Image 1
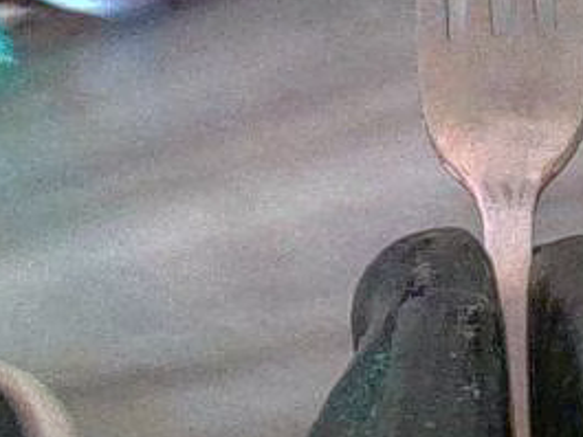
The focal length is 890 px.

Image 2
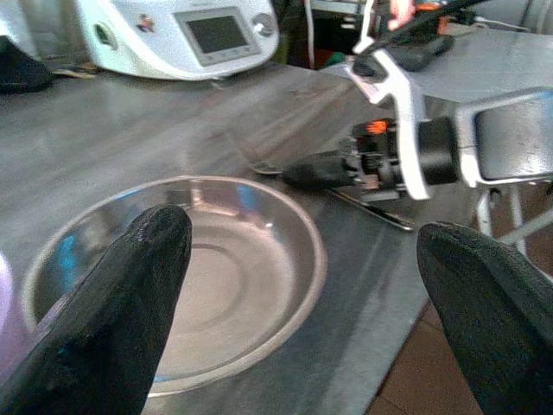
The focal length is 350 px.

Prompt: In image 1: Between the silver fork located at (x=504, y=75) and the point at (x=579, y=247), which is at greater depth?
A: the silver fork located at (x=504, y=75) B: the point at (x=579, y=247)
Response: A: the silver fork located at (x=504, y=75)

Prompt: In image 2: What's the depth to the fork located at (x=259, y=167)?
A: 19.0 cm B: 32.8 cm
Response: B: 32.8 cm

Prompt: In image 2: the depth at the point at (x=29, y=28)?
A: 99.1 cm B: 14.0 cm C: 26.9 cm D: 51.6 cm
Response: D: 51.6 cm

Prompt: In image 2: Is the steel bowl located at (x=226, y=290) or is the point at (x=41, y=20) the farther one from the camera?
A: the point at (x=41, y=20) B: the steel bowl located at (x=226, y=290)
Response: A: the point at (x=41, y=20)

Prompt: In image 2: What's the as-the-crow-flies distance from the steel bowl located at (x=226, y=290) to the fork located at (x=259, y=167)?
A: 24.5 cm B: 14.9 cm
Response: B: 14.9 cm

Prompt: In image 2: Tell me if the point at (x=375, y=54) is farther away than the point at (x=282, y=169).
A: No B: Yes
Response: A: No

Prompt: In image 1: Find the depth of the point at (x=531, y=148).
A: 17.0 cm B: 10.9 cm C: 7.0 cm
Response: B: 10.9 cm

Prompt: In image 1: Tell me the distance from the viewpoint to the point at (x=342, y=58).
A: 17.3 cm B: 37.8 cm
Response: B: 37.8 cm

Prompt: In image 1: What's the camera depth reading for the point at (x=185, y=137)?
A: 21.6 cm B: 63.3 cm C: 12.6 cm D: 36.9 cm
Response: D: 36.9 cm

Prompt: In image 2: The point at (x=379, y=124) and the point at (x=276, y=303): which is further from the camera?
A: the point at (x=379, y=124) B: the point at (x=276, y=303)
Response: A: the point at (x=379, y=124)

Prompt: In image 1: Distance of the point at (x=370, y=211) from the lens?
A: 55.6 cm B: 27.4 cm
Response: B: 27.4 cm

